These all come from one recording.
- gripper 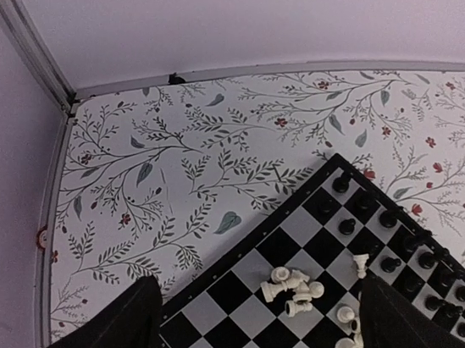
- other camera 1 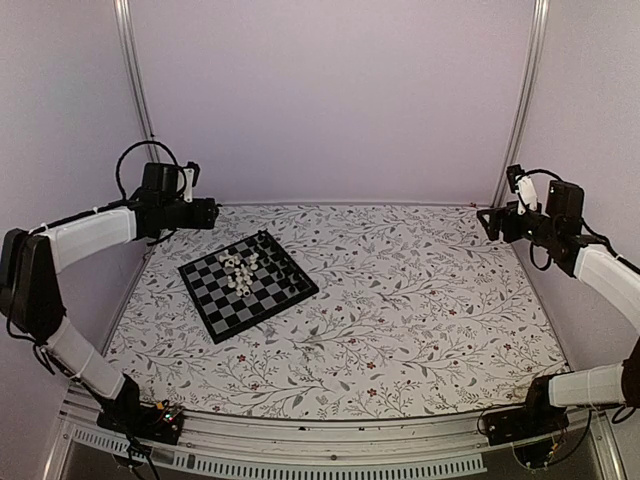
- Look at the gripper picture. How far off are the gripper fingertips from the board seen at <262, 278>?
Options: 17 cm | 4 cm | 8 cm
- 17 cm
